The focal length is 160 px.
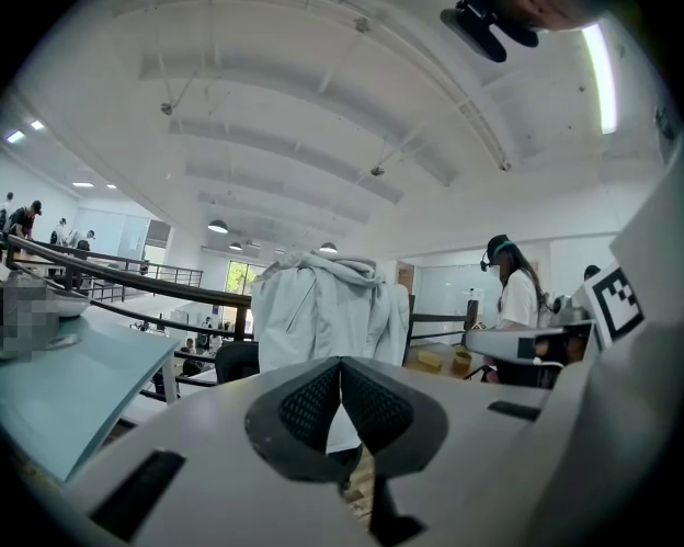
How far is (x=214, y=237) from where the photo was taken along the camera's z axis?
18.871 ft

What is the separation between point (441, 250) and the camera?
3025 millimetres

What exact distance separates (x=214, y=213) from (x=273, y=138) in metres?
4.087

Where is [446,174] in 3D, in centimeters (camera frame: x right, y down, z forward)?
(213.6, -200.5, 276.1)

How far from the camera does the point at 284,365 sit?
21.5cm

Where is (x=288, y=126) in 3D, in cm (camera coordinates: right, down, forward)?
(-95.7, -269.7, 235.2)

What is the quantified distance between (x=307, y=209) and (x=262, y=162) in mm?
2042

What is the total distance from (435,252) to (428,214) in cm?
92.5

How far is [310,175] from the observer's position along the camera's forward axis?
12.224ft

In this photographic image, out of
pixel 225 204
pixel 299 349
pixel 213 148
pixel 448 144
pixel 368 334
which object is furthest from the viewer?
pixel 225 204

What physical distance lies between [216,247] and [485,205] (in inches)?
333.76

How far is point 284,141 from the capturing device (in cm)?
274.0

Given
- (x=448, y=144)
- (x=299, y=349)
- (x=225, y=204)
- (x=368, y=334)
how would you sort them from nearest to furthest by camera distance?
(x=299, y=349) < (x=368, y=334) < (x=448, y=144) < (x=225, y=204)

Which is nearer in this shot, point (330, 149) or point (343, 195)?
point (330, 149)

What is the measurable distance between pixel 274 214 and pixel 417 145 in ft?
15.144

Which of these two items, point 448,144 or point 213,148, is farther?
point 213,148

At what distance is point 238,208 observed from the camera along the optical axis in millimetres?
4715

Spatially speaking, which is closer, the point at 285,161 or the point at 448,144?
the point at 448,144

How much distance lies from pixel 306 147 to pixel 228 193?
2.980m

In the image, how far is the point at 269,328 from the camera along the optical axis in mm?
231

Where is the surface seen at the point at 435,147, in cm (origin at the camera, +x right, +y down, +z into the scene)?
(161.4, -215.7, 221.5)

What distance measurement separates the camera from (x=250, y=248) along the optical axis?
6.373 meters

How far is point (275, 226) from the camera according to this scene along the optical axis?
19.873 ft
